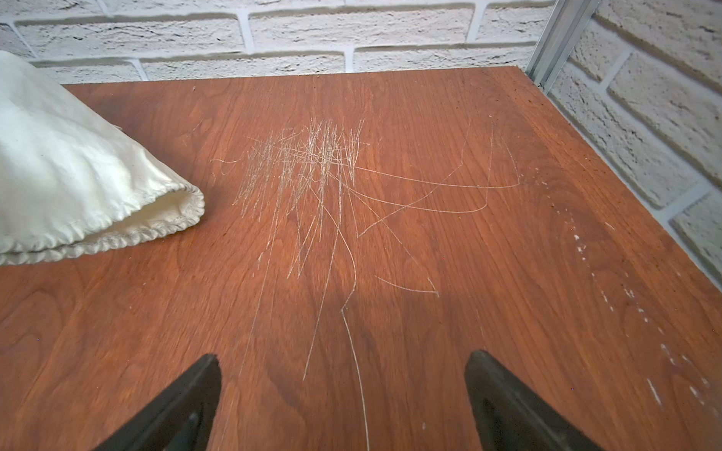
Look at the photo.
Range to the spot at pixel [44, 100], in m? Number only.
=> 0.195
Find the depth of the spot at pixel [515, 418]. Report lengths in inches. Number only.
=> 2.7
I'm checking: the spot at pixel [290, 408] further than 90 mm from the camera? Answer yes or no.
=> Yes.
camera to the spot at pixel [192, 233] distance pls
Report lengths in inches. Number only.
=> 8.1
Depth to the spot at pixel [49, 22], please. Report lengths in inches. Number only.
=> 11.7
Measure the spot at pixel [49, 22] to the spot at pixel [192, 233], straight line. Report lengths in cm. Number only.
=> 37.0
